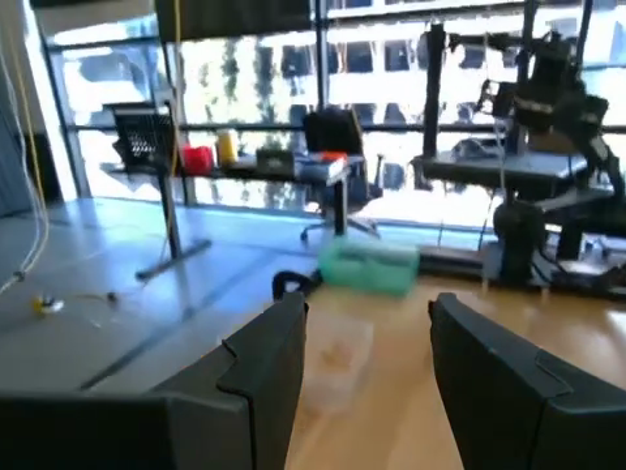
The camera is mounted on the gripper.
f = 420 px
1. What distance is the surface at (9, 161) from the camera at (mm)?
Along the camera's viewing axis, the surface at (9, 161) is 4660 mm out.
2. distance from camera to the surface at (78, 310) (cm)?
Seen from the camera, the surface at (78, 310) lies at a depth of 276 cm.
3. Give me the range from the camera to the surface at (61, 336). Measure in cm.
In this image, the depth of the surface at (61, 336) is roughly 247 cm.
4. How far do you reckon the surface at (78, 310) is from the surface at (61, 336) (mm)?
From the surface at (78, 310) to the surface at (61, 336) it is 313 mm.
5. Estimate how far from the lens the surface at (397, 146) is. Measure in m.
The estimated depth of the surface at (397, 146) from the camera is 3.29 m.
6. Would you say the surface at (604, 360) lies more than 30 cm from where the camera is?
Yes.
